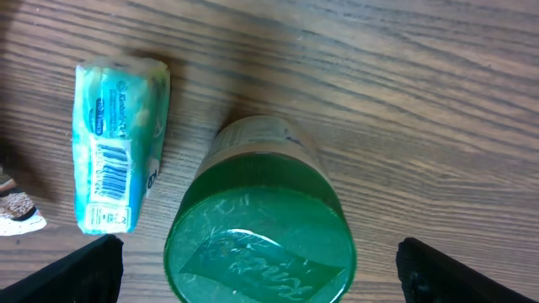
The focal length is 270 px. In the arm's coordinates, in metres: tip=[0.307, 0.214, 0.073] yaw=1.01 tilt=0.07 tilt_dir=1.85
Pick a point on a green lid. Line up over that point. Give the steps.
Green lid: pixel (257, 244)
Going straight down, the gripper lands at: (266, 250)
Offset right in the image ≈ -0.003 m
Offset up in the image ≈ 0.006 m
Image right, in the arm's axes = (cos(yaw), sin(yaw)) = (cos(1.01), sin(1.01)) = (0.532, 0.847)
Image up, in the arm's axes = (-sin(yaw), cos(yaw)) = (-0.847, 0.532)
Move = offset right * image right + offset up * image up = -0.003 * (0.532, 0.847) + 0.006 * (-0.847, 0.532) = (-0.007, 0.001) m
Target = tip + move = (0.307, 0.214) + (-0.007, 0.001) = (0.300, 0.215) m
Length of the move = sqrt((-0.007)^2 + 0.001^2) = 0.007 m
Lined up before moving (within 0.02 m)? 0.007 < 0.02, so yes
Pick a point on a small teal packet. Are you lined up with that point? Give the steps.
Small teal packet: pixel (113, 168)
Going straight down, the gripper lands at: (266, 250)
Offset right in the image ≈ -0.064 m
Offset up in the image ≈ 0.018 m
Image right, in the arm's axes = (cos(yaw), sin(yaw)) = (cos(1.01), sin(1.01)) = (0.532, 0.847)
Image up, in the arm's axes = (-sin(yaw), cos(yaw)) = (-0.847, 0.532)
Move = offset right * image right + offset up * image up = -0.064 * (0.532, 0.847) + 0.018 * (-0.847, 0.532) = (-0.049, -0.045) m
Target = tip + move = (0.307, 0.214) + (-0.049, -0.045) = (0.258, 0.169) m
Length of the move = sqrt((-0.049)^2 + (-0.045)^2) = 0.067 m
Lined up (within 0.02 m)? 0.067 >= 0.02, so no
